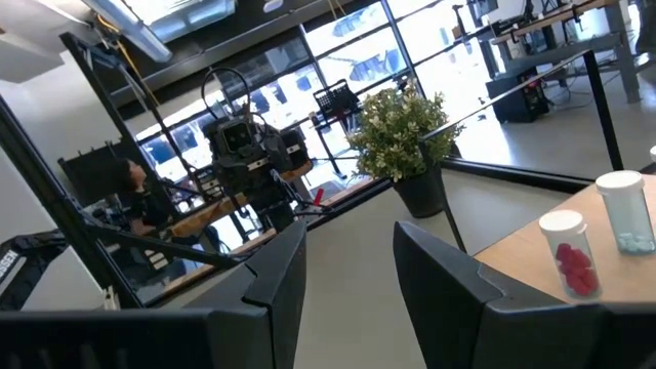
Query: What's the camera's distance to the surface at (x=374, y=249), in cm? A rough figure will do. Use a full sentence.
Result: Relative to the camera, the surface at (x=374, y=249) sits at a depth of 54 cm.
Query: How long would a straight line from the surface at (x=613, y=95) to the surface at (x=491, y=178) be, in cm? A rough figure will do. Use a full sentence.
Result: The Euclidean distance from the surface at (x=613, y=95) to the surface at (x=491, y=178) measures 352 cm.
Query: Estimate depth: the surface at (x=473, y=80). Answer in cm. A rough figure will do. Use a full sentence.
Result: The distance from the camera to the surface at (x=473, y=80) is 425 cm.
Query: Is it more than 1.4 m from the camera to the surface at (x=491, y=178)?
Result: No
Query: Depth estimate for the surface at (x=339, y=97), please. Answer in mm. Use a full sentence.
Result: Looking through the camera, the surface at (x=339, y=97) is about 4281 mm away.
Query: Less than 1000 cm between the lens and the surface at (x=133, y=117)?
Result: Yes
